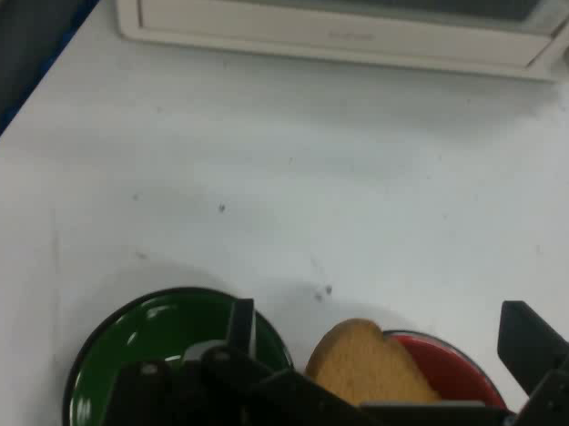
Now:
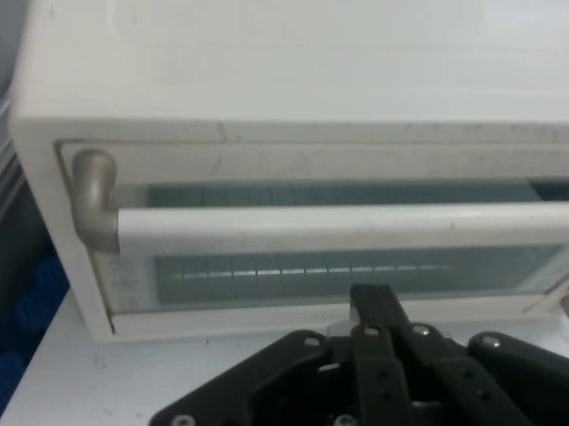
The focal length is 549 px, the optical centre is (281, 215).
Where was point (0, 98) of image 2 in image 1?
out of view
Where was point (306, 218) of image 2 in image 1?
out of view
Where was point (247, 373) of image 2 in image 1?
on the gripper
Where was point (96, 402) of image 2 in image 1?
[122, 94]
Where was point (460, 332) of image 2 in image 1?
[464, 84]
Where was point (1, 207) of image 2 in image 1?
out of view
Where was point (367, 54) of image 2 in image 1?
out of view
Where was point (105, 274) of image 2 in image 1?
out of view
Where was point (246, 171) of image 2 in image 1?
out of view
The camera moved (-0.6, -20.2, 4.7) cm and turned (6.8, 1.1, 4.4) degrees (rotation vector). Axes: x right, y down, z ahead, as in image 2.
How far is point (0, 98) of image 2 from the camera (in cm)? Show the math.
Match in image 1: out of view, so can't triangulate
Depth ≈ 77.2 cm
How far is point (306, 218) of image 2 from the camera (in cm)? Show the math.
Match in image 1: out of view, so can't triangulate
Depth ≈ 26.9 cm
